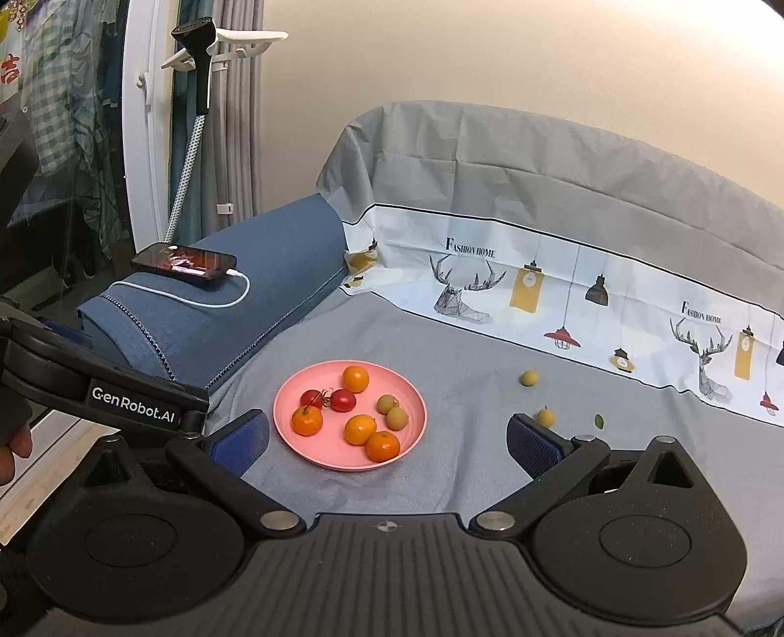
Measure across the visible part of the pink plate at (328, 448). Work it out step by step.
True size ≈ 20.1 cm
Edge pixels: (273, 416), (426, 416)
Apparent size = 426 - 273 = 153 px
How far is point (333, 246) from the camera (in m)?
0.751
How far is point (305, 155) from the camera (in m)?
1.071
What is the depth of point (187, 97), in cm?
76.4
